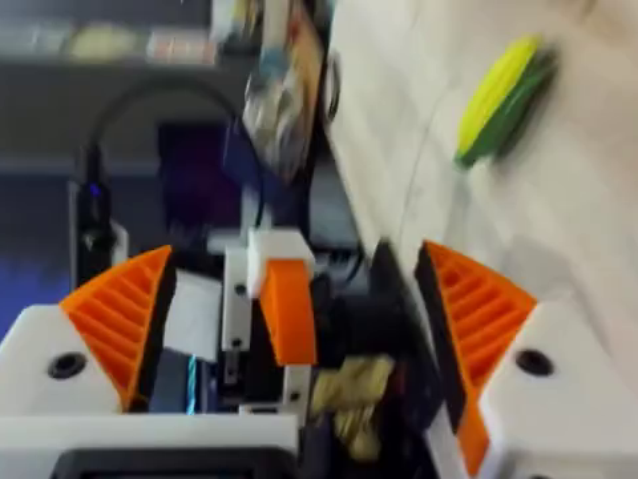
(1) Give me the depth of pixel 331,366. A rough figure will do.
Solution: About 48 centimeters
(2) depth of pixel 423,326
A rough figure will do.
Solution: About 48 centimeters
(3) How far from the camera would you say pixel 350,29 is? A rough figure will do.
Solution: About 73 centimeters
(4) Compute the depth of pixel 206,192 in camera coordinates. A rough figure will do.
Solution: About 214 centimeters
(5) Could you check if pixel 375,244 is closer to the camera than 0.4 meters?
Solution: No
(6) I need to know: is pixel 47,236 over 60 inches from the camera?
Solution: Yes
